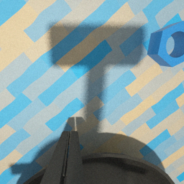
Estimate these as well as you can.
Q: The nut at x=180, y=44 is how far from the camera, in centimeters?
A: It's about 12.8 centimeters away.
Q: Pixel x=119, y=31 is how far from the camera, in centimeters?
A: It's about 12.4 centimeters away.
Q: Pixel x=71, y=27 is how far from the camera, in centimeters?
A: It's about 11.7 centimeters away.
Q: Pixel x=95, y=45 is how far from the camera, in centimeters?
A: It's about 12.4 centimeters away.
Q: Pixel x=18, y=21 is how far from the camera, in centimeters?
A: It's about 10.9 centimeters away.
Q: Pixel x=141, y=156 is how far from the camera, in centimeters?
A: It's about 16.5 centimeters away.
